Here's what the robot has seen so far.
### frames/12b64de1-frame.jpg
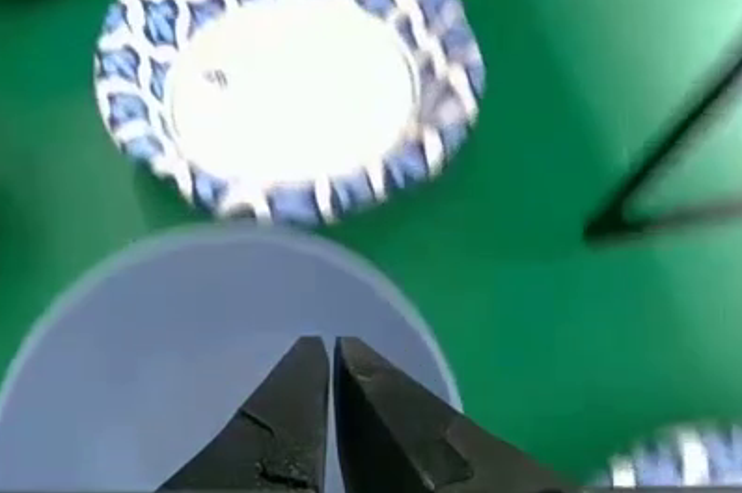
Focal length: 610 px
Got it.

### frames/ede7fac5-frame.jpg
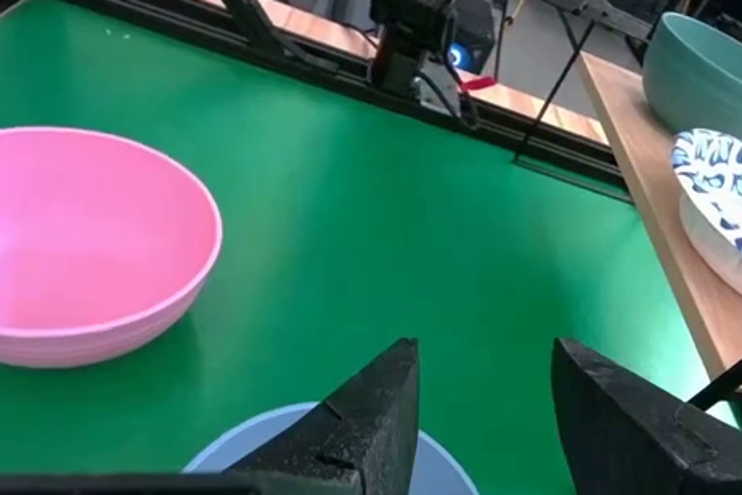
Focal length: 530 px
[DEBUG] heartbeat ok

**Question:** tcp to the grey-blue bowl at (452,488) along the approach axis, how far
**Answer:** 10.8 centimeters more.

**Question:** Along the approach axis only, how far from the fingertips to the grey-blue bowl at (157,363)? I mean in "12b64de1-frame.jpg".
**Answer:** About 11.5 centimeters.

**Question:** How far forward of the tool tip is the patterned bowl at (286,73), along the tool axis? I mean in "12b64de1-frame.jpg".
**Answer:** That'd be 25.4 centimeters.

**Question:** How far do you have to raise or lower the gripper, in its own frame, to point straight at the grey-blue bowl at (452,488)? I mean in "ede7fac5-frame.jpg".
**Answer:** Target offset 13.0 centimeters down.

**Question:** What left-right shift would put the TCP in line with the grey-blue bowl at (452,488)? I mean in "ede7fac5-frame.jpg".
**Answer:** It comes to 1.0 centimeters to the left.

